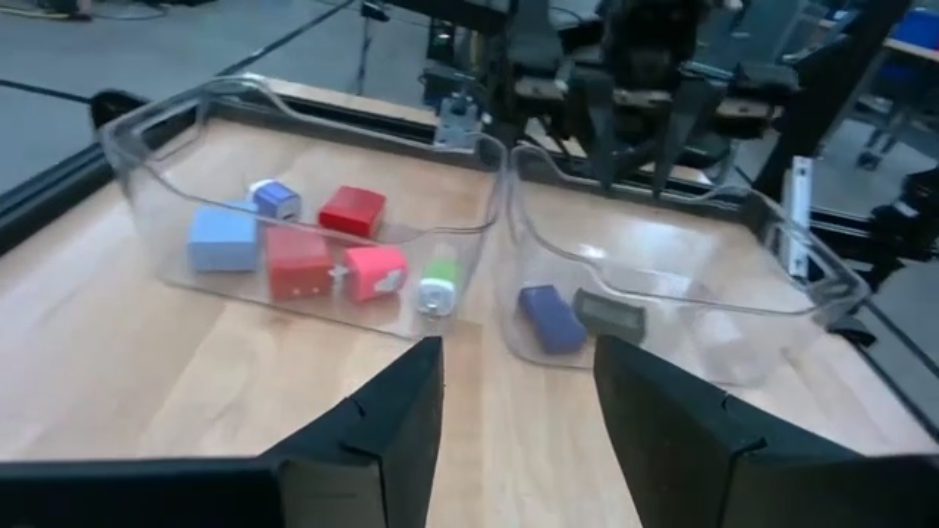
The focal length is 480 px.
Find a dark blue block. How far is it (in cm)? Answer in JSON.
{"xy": [559, 329], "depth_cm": 35.0}
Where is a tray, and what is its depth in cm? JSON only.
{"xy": [258, 229], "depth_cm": 29.6}
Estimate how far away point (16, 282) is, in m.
0.317
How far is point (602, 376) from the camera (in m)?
0.101
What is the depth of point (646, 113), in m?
0.323
